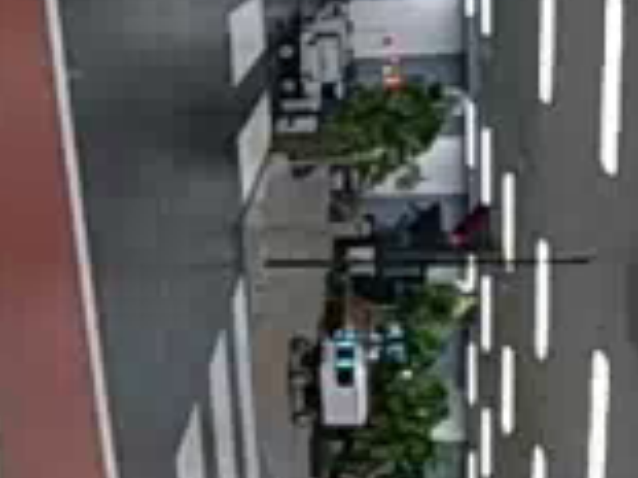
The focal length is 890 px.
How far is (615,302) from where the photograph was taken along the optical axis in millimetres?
6651

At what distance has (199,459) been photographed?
5210 millimetres

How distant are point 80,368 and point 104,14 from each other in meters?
1.443

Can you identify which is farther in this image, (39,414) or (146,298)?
(146,298)

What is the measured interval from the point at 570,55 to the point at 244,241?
3275 mm

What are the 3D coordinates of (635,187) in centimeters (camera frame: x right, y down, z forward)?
(204.8, -35.0, 604.5)

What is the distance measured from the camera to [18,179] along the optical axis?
2797 mm

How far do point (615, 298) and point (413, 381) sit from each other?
5.009 metres

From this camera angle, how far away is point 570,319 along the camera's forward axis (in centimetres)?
822.0

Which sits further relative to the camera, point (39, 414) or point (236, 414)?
point (236, 414)

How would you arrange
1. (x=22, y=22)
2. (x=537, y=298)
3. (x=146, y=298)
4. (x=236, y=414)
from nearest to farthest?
1. (x=22, y=22)
2. (x=146, y=298)
3. (x=236, y=414)
4. (x=537, y=298)

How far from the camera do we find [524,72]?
9.828 meters

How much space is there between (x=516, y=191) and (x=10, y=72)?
8713 mm

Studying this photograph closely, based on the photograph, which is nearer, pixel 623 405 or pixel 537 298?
pixel 623 405

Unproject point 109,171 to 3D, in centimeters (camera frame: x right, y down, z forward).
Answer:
(-87.6, -28.3, 363.4)

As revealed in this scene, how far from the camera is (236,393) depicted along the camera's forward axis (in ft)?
20.976

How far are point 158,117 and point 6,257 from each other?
1.851 metres

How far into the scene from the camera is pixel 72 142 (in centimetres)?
318.3

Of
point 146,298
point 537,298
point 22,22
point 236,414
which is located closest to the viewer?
point 22,22

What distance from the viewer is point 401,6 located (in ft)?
44.484

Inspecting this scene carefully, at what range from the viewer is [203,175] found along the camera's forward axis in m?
5.495

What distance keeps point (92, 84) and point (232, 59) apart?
3.244 m

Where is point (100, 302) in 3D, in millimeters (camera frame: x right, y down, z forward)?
(-875, 253, 3526)
